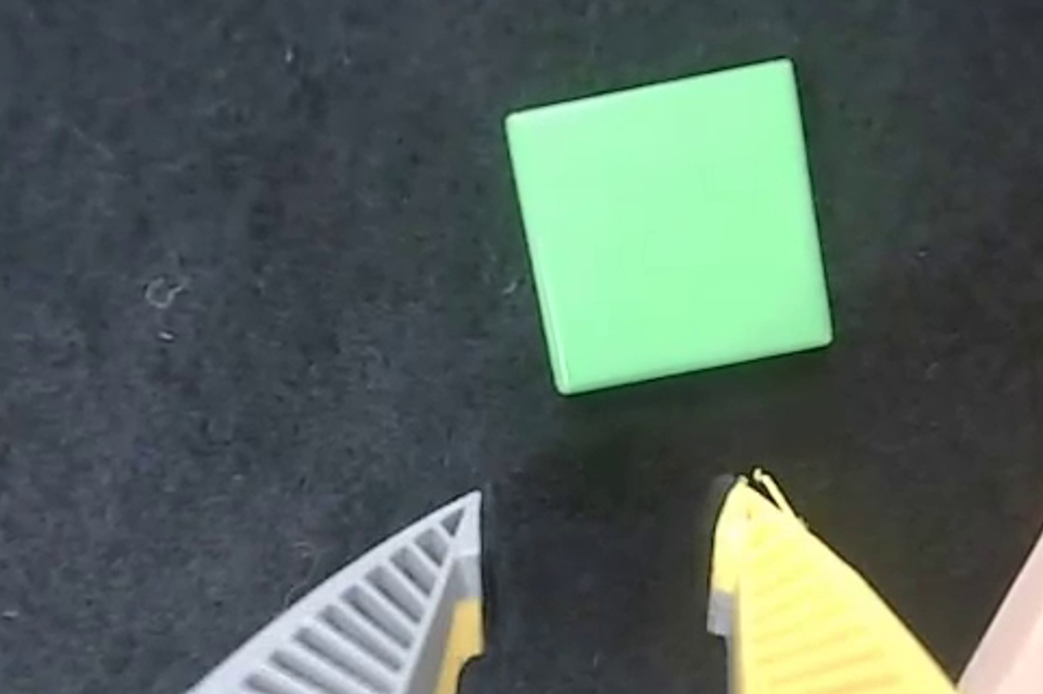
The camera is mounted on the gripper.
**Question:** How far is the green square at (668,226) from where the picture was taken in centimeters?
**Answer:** 12.0

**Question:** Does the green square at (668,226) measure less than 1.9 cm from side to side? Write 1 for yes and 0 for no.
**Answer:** 0

